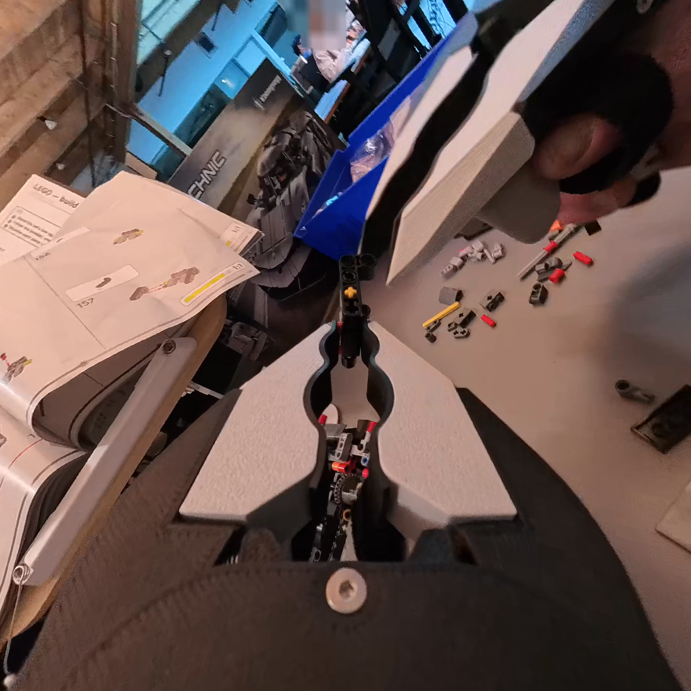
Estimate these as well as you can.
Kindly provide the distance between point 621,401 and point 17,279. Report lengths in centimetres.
roughly 45.2 centimetres
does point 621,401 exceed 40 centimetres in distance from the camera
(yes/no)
no
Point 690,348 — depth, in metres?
roughly 0.165 metres
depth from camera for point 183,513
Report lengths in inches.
roughly 2.5 inches
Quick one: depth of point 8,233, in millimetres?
roughly 368 millimetres
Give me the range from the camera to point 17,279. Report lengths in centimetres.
roughly 29.3 centimetres
